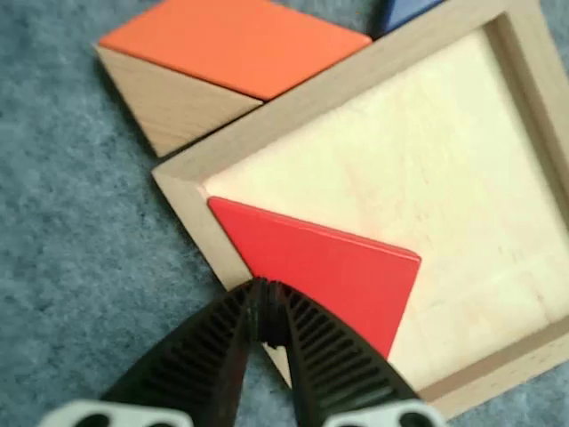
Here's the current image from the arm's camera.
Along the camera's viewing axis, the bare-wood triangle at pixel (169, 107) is 11.3 cm out.
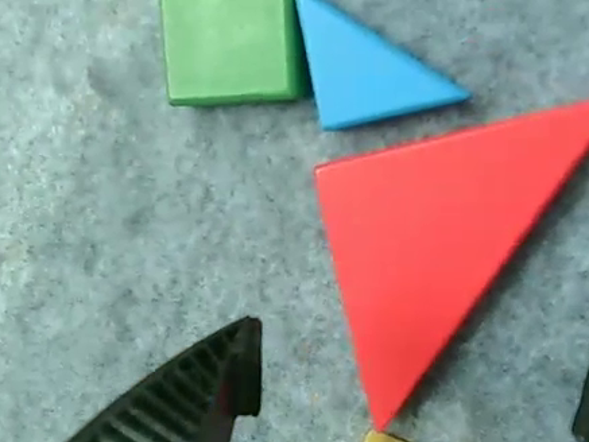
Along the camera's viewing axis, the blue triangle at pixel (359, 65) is 13.8 cm out.
